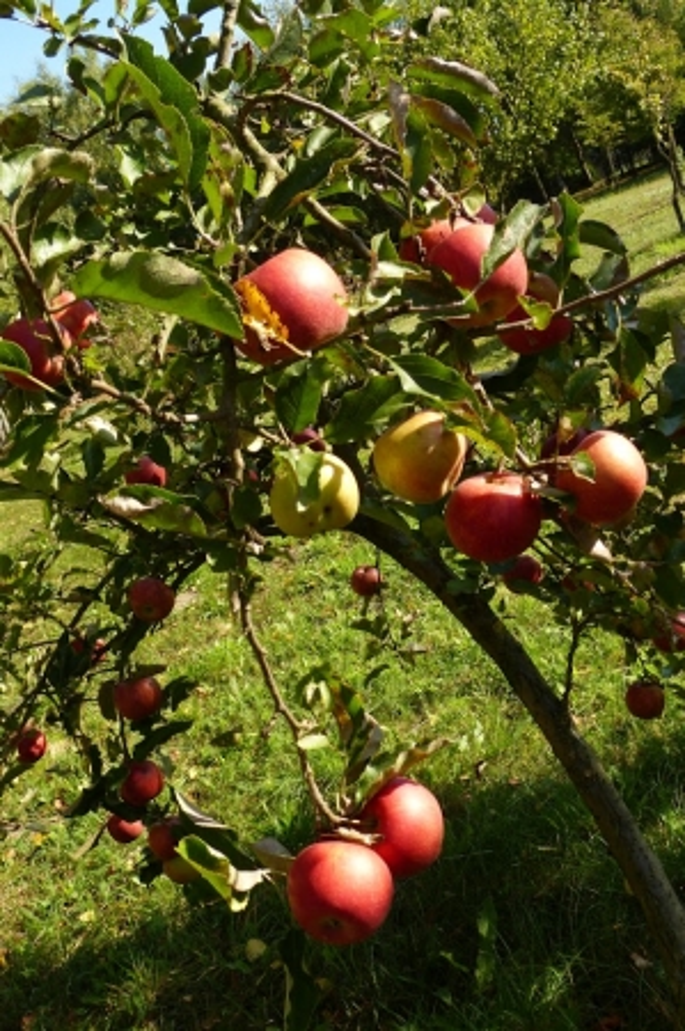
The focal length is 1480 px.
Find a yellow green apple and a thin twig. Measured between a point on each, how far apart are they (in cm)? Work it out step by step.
Yellow green apple: at (420, 459), depth ≈ 97.8 cm
Thin twig: at (285, 713), depth ≈ 104.2 cm
Offset across the image ≈ 19.9 cm
Depth offset = 104.2 - 97.8 = 6.4 cm
Straight-line distance = sqrt(offset across the image^2 + depth offset^2) = sqrt(19.9^2 + 6.4^2) = 20.9 cm
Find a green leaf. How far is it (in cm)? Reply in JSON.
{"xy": [163, 289], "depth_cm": 85.2}
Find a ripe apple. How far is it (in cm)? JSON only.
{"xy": [292, 305], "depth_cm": 93.5}
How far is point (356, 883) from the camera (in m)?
1.023
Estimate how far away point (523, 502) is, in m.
0.993
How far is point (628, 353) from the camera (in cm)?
115.4
